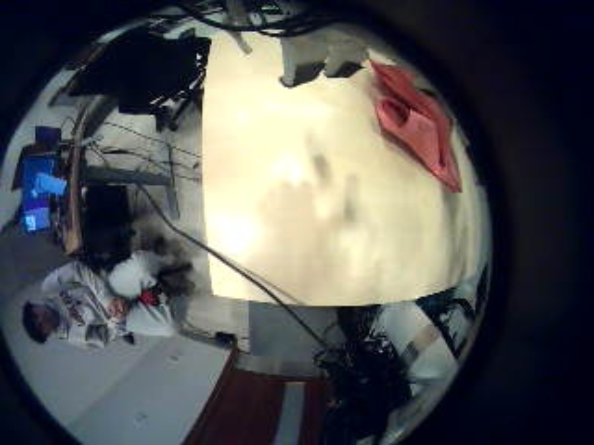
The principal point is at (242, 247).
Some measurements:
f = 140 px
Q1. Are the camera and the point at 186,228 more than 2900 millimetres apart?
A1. No

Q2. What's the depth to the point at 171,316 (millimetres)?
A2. 706 millimetres

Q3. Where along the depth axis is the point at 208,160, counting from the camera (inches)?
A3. 7.9 inches

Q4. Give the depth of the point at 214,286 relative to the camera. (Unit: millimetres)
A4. 257 millimetres

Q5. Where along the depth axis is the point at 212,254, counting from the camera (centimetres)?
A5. 23.7 centimetres

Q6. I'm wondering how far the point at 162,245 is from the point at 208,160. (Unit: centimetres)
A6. 135.6 centimetres

